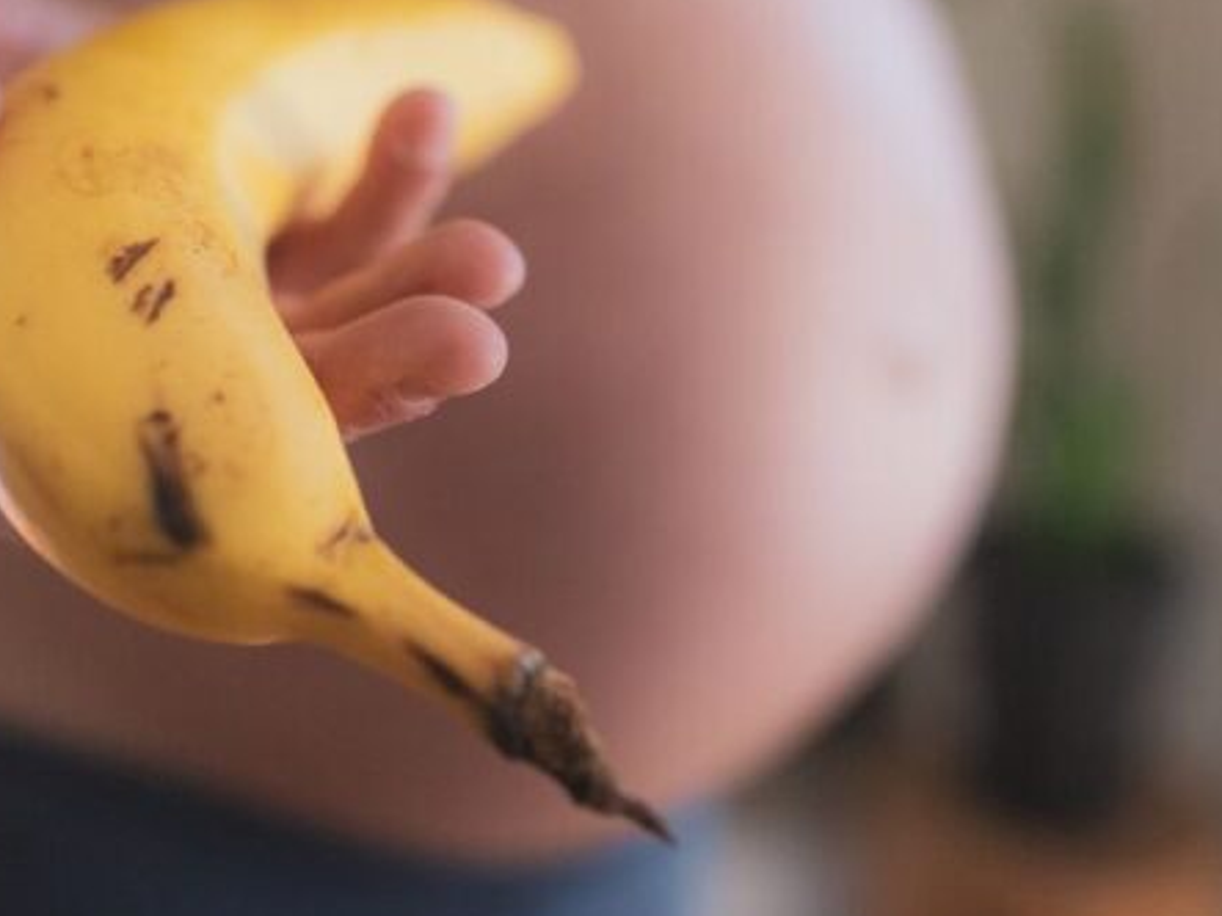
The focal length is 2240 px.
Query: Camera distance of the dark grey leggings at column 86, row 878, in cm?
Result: The dark grey leggings at column 86, row 878 sits about 57.5cm away.
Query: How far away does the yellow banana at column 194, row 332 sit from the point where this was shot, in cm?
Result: It's roughly 36.0cm from the lens.
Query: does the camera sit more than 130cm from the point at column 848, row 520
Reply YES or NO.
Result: NO.
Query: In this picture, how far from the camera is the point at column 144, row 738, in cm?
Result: Roughly 57.7cm from the viewpoint.
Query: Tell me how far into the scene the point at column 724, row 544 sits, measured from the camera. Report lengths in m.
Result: About 0.609m from the camera.
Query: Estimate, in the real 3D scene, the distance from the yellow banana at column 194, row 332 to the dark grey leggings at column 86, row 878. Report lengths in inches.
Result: About 10.8in, straight-line.
